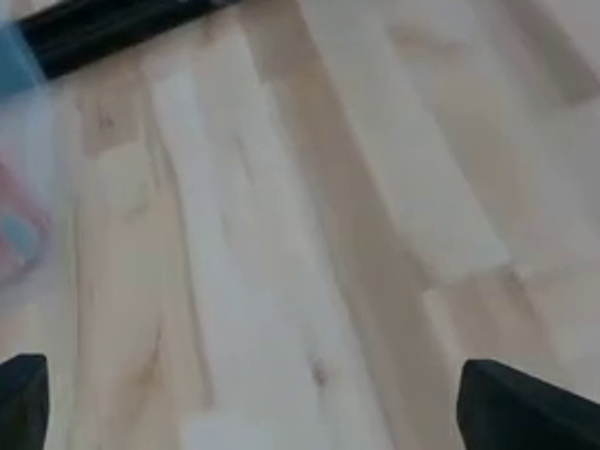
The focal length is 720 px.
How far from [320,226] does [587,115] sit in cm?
15.1

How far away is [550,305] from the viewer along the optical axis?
0.343 meters

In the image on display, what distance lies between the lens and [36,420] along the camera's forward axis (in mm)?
93

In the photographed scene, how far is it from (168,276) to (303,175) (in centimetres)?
9.9

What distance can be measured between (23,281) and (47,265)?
0.018m

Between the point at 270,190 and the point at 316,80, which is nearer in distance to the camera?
the point at 270,190

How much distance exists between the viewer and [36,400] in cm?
9.3

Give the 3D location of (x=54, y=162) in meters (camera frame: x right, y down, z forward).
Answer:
(-0.177, -0.045, 0.496)

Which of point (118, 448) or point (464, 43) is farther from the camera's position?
point (464, 43)

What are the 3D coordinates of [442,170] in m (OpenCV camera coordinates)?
(0.075, -0.029, 0.406)

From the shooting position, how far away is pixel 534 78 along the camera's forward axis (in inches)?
16.95

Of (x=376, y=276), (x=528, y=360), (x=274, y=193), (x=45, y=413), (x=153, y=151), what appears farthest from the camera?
(x=153, y=151)

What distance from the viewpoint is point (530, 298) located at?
34.7 cm

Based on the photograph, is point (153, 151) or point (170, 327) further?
point (153, 151)

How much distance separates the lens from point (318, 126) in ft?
1.480

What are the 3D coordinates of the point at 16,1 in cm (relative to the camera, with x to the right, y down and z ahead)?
(-26.7, -21.2, 65.3)

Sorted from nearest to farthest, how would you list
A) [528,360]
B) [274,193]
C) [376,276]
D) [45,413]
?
1. [45,413]
2. [528,360]
3. [376,276]
4. [274,193]

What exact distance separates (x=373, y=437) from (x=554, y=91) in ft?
0.727

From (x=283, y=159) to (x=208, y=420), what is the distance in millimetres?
170

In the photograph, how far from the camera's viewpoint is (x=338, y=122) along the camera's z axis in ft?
1.474

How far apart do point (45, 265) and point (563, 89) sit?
12.62 inches

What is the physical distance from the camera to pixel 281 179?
1.414ft

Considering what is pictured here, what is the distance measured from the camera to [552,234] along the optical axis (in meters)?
0.365
